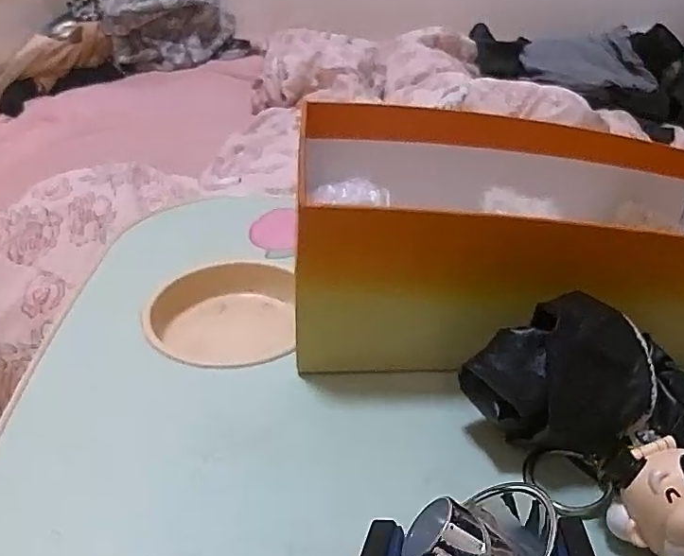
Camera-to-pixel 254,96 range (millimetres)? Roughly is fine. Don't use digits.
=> One thousand fifty-five millimetres.
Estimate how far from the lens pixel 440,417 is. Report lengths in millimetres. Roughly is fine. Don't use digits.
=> One hundred ninety-four millimetres.
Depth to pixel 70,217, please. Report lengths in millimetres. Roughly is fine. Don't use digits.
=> Three hundred fifty-four millimetres.
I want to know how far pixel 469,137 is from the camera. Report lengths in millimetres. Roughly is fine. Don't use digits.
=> Two hundred ninety-four millimetres.
